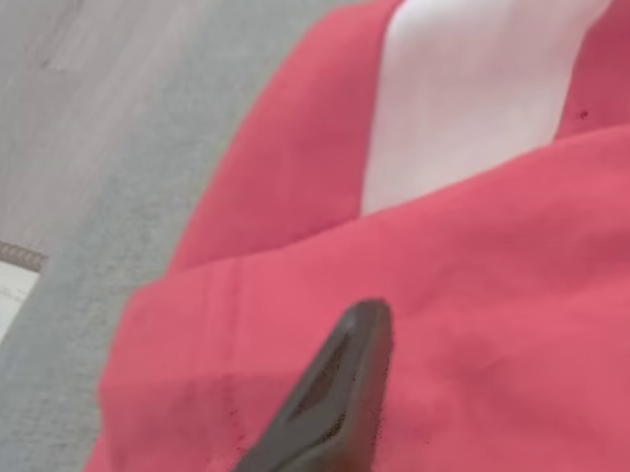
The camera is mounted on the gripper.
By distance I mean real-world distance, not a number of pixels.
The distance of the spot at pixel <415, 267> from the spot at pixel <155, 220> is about 107 mm.
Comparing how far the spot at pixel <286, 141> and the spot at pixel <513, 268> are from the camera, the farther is the spot at pixel <286, 141>.
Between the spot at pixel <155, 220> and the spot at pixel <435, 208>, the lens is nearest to the spot at pixel <435, 208>.
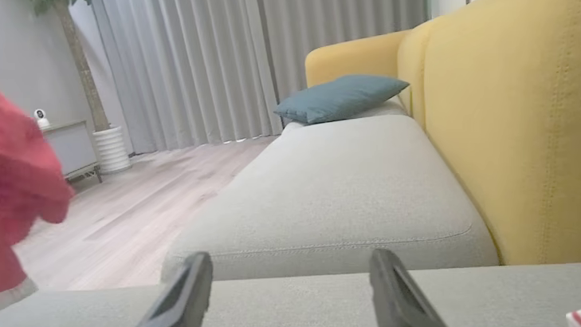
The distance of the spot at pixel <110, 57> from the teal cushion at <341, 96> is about 3150 mm.
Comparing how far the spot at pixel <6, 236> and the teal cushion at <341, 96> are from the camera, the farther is the teal cushion at <341, 96>.
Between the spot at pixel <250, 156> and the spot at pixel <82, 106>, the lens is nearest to the spot at pixel <250, 156>.
